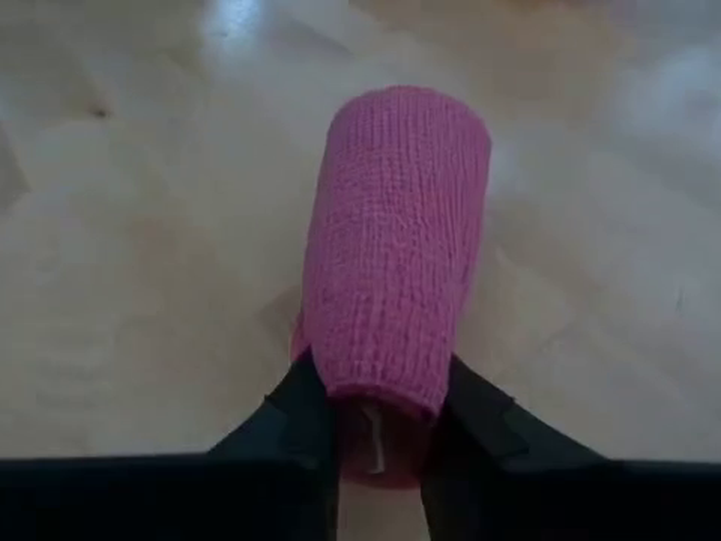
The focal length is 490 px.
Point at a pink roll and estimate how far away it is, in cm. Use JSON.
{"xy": [403, 179], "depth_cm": 10.1}
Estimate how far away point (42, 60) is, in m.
0.251
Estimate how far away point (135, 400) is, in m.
0.130
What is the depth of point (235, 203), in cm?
18.2
